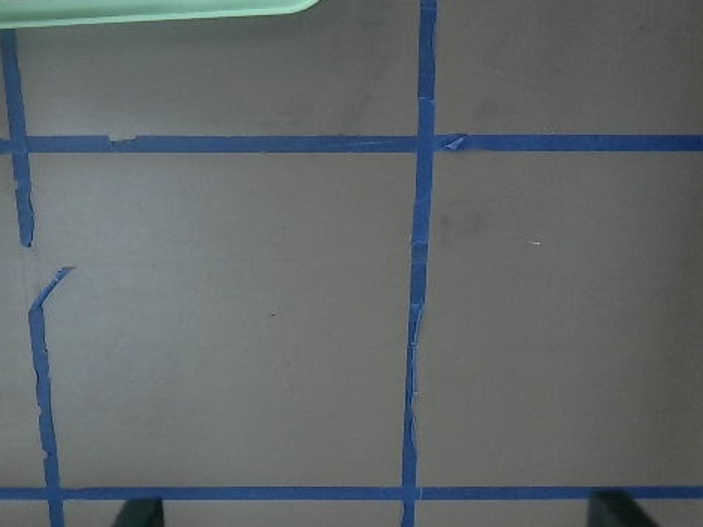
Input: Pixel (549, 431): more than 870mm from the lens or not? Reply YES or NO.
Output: NO
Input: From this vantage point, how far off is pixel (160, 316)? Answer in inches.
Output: about 17.2in
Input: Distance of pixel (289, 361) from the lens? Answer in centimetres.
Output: about 45.0cm
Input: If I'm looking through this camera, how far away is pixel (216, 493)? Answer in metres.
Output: about 0.473m
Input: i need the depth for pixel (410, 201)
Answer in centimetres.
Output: about 42.6cm
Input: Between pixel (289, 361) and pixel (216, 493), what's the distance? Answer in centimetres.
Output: about 11.0cm
